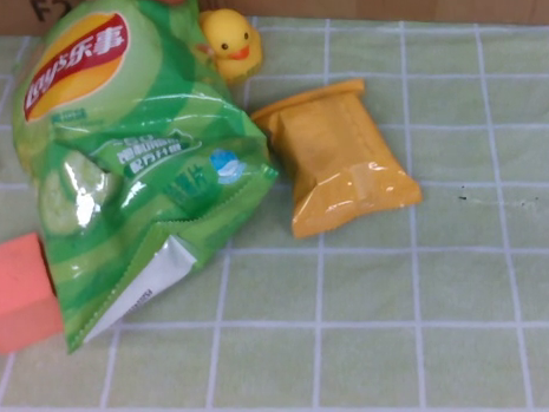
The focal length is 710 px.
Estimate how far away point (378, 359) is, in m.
0.34
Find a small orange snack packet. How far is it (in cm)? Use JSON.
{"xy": [344, 169], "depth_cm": 36.8}
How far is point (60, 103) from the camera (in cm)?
33.2
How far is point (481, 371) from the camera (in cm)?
33.3
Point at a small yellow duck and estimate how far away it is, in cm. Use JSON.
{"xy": [236, 51], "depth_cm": 41.4}
